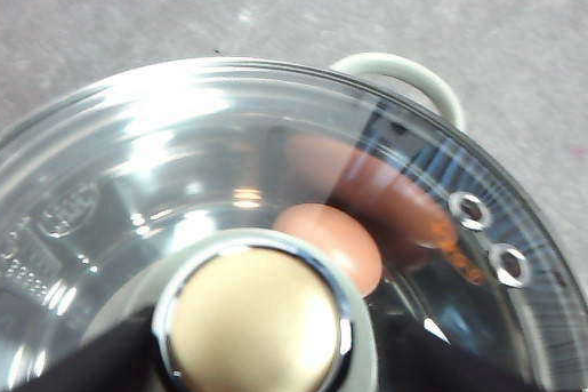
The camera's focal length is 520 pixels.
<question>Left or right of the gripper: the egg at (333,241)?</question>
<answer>right</answer>
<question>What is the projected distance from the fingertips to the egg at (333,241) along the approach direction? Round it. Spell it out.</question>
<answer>four inches</answer>
